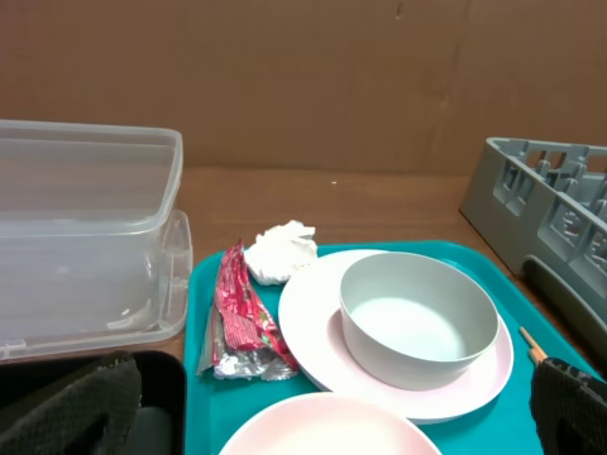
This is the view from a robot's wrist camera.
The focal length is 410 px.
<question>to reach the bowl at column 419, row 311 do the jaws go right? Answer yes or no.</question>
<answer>Yes</answer>
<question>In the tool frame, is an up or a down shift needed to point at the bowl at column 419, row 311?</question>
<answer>Down</answer>
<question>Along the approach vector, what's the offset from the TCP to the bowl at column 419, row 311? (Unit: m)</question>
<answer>About 0.221m</answer>
